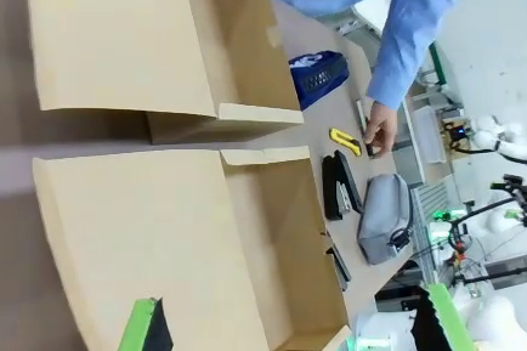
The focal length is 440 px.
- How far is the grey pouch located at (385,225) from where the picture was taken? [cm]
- Depth: 84.1 centimetres.
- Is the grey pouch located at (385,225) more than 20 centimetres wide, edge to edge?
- no
